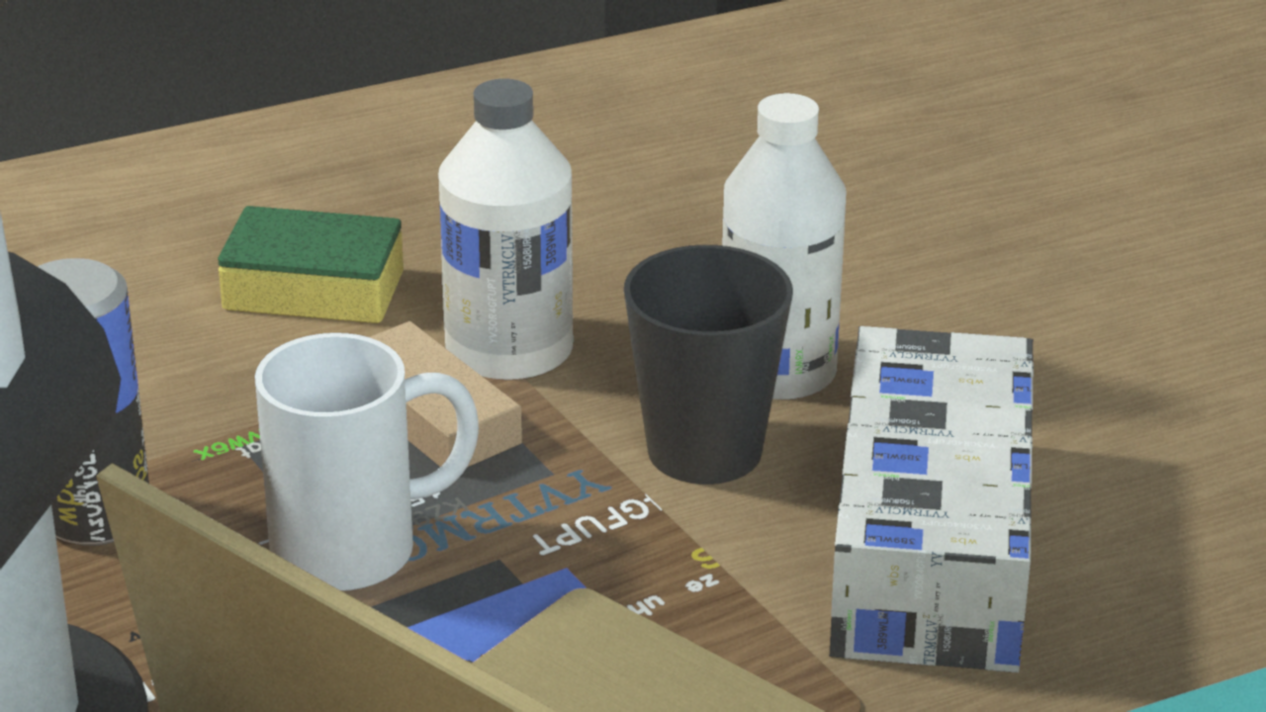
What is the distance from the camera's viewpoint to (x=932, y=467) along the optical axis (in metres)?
1.306

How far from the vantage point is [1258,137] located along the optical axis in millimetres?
1698

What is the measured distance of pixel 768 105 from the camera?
140.8 cm

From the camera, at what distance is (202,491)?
1393 mm

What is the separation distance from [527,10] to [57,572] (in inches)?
102.99

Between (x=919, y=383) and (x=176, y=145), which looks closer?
(x=919, y=383)

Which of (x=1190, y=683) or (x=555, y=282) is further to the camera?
(x=555, y=282)

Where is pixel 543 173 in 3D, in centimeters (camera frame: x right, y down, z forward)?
(-4.5, -9.2, 142.6)

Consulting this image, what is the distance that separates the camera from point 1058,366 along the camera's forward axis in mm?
1492

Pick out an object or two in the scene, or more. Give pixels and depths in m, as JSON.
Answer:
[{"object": "cup", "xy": [706, 372], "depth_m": 1.355}]

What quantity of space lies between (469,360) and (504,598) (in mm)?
191

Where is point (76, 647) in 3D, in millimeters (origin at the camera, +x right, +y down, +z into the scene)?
(-243, 127, 1239)

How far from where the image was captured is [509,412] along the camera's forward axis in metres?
1.412

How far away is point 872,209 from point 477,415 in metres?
0.370

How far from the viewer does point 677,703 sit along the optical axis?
4.082ft

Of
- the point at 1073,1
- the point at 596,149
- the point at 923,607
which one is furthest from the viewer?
the point at 1073,1

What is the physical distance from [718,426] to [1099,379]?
0.750ft

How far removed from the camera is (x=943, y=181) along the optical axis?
1653 mm
